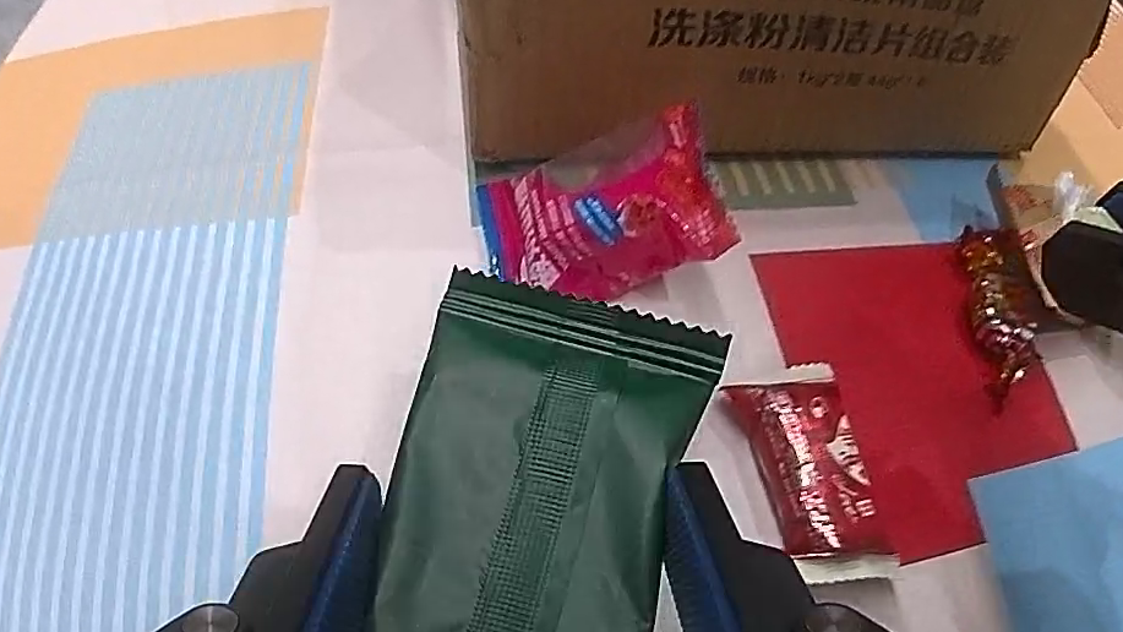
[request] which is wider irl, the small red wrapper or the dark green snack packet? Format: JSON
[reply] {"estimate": "dark green snack packet"}
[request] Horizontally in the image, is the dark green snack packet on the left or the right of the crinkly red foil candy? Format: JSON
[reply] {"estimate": "left"}
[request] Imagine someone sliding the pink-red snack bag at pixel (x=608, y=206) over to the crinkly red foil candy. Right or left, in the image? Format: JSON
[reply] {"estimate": "right"}
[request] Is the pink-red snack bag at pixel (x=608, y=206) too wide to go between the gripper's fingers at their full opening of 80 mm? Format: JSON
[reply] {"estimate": false}
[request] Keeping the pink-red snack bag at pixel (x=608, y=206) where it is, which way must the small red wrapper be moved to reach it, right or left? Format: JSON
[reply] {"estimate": "left"}
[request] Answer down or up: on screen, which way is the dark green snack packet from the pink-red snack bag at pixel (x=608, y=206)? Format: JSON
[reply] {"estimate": "down"}
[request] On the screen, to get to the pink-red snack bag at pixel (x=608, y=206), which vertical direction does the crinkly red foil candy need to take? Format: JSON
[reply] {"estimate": "up"}
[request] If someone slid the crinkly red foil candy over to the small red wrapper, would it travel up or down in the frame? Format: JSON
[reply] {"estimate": "down"}
